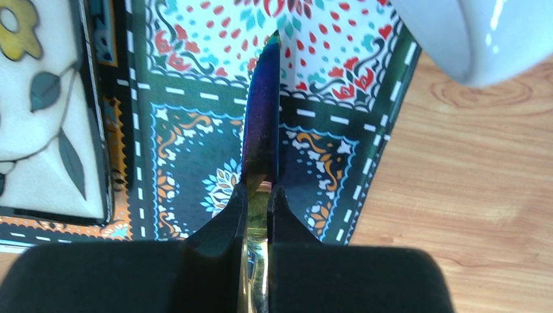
(1) Pick the farther one: the white cup at (x=469, y=39) or the iridescent knife at (x=261, y=111).
Solution: The iridescent knife
(2) Pick the farther one: point (x=225, y=296) or point (x=442, y=123).
Solution: Point (x=442, y=123)
(3) Pick the farther one: point (x=386, y=30) or point (x=209, y=157).
Solution: Point (x=209, y=157)
